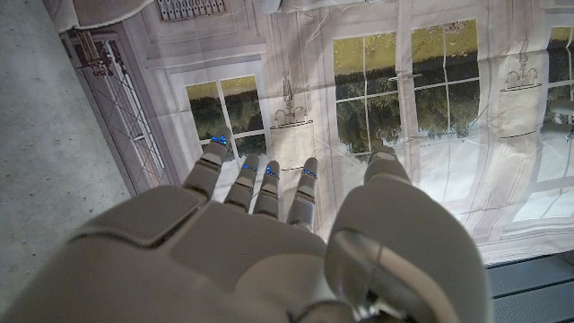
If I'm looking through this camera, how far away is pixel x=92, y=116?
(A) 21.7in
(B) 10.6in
A
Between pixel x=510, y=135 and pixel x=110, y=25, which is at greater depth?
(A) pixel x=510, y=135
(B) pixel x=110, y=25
A
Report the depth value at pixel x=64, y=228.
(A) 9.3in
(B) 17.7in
B
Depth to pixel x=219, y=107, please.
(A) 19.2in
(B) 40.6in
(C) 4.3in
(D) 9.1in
A
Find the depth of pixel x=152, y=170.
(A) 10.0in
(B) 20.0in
B
